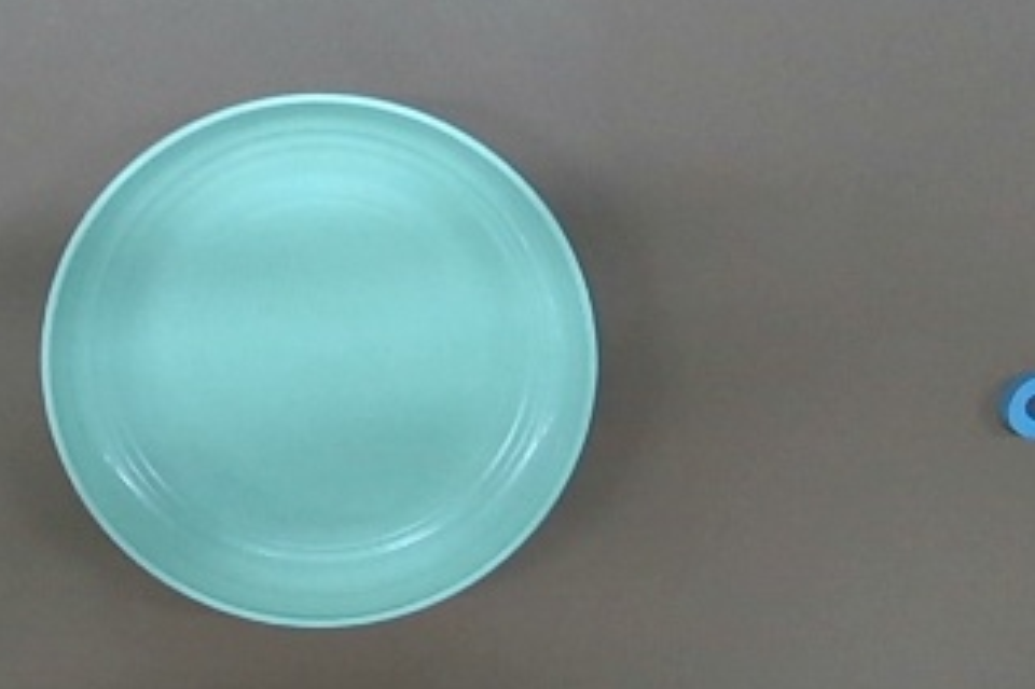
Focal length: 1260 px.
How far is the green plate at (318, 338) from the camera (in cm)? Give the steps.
True size: about 19.8 cm
Edge pixels: (43, 360), (596, 360)
Size in pixels = 596 - 43 = 553 px
Distance = focal length * true size / size in pixels = 1260 * 19.8 / 553 = 45.1 cm
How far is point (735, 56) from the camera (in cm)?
45.1
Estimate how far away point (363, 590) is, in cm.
47.5
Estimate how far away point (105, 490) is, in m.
0.459
